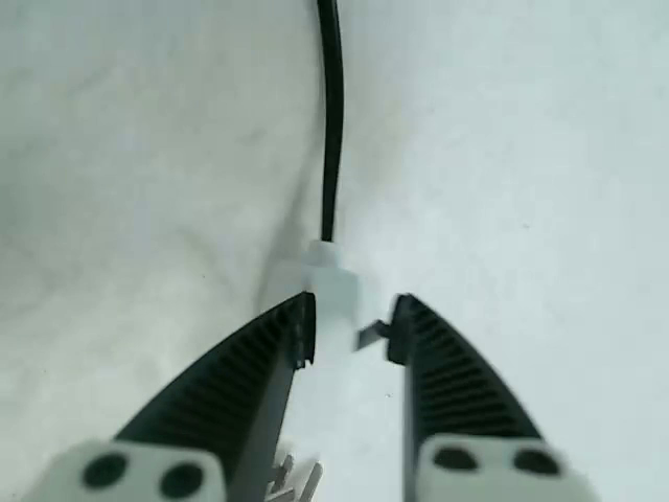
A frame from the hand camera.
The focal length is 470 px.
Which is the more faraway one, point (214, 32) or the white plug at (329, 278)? As for point (214, 32) and the white plug at (329, 278), the farther away is the white plug at (329, 278).
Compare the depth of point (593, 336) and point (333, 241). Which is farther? Seen from the camera, of point (593, 336) and point (333, 241) the further one is point (593, 336).
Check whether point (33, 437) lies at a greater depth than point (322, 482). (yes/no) no
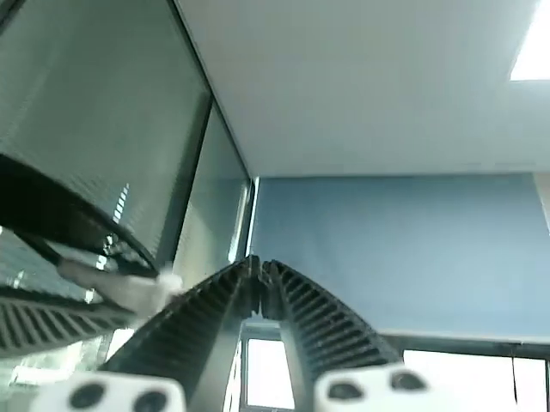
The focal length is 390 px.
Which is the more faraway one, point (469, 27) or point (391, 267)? As for point (469, 27) and point (391, 267), the farther away is point (391, 267).
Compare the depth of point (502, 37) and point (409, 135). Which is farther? Seen from the camera, of point (502, 37) and point (409, 135) the further one is point (409, 135).
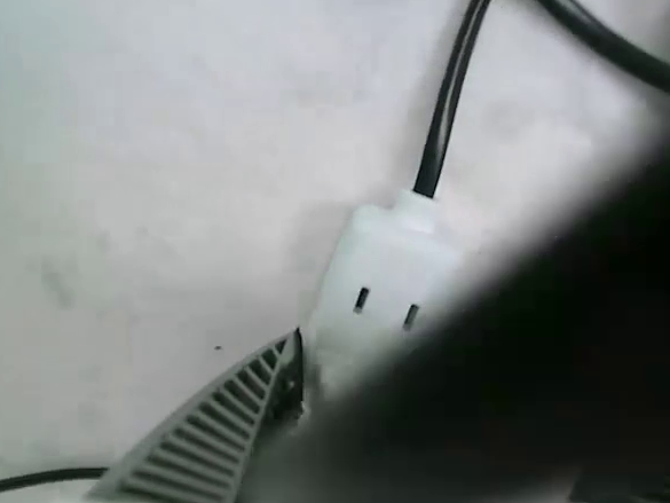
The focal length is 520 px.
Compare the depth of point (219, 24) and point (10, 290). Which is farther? Seen from the camera, of point (219, 24) and point (10, 290) the further one is point (10, 290).
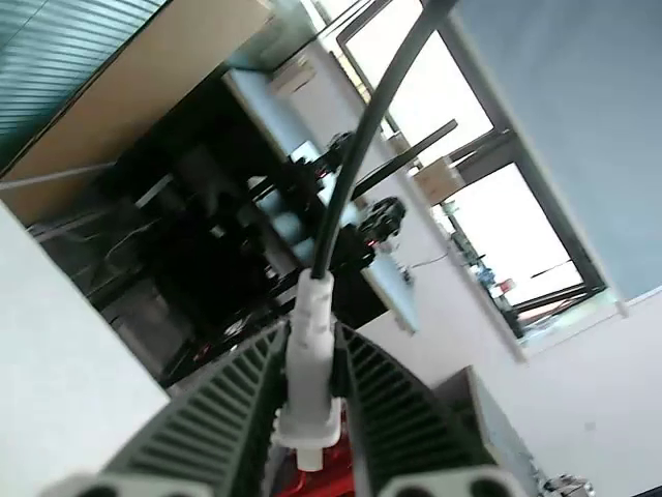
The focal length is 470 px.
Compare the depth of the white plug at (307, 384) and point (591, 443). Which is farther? Seen from the camera, of the white plug at (307, 384) and point (591, 443) the further one is point (591, 443).
